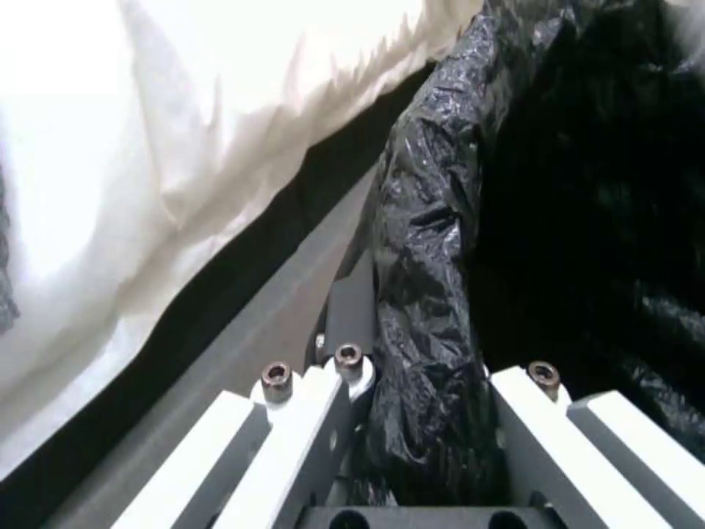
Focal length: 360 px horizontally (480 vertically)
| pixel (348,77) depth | 49.9 centimeters |
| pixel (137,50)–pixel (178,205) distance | 8.7 centimeters |
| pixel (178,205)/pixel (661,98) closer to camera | pixel (661,98) |
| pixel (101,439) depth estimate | 31.0 centimeters |
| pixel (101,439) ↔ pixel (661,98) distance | 41.6 centimeters |
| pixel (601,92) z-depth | 15.4 centimeters |
